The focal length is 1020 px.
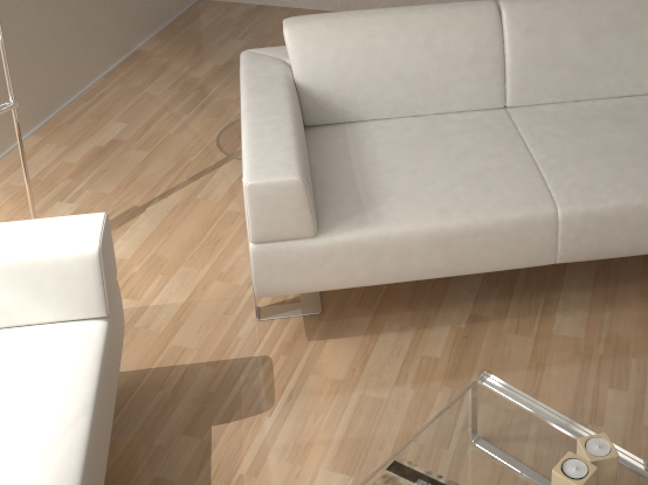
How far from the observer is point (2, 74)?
407 cm

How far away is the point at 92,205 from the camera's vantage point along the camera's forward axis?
3850 mm

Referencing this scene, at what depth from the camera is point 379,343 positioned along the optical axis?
3.14m

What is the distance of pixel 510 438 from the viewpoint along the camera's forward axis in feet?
8.10

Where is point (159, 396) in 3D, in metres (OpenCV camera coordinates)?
(-0.45, 0.41, 3.03)

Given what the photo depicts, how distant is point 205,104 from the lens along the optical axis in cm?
445

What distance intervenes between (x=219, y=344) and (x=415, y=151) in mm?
822

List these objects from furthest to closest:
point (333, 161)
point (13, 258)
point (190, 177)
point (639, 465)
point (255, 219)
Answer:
point (190, 177) > point (333, 161) > point (255, 219) > point (13, 258) > point (639, 465)

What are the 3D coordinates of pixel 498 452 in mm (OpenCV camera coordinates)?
(394, 459, 2440)

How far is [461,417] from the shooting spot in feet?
8.31

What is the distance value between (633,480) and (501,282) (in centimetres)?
106

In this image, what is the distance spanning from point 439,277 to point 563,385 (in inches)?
17.6

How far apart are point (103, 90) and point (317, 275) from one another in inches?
80.2

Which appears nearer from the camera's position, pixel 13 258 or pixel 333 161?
pixel 13 258

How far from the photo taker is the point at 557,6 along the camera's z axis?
3.34m

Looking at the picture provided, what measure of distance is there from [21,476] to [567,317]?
1.63 meters

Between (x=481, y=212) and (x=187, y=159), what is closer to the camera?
(x=481, y=212)

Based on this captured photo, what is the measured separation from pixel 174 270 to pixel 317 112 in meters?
0.69

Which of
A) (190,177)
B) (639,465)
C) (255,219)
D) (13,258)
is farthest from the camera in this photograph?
(190,177)

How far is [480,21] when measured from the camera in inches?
131

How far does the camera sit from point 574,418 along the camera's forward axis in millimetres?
2851

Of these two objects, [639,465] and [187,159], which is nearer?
[639,465]

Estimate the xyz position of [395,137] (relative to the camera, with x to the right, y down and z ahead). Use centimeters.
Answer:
(23, -33, 332)
